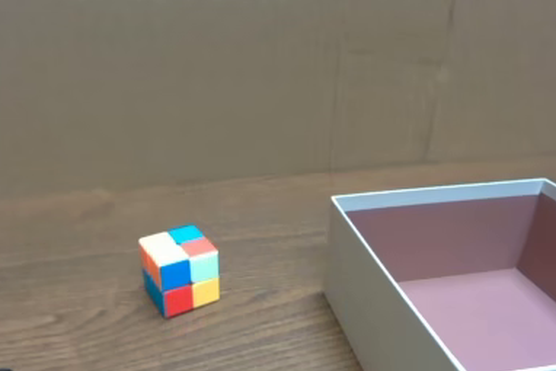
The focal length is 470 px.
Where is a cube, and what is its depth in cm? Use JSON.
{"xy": [178, 252], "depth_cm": 37.0}
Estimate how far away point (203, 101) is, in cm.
57.0
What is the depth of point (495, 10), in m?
0.585
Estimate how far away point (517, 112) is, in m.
0.661
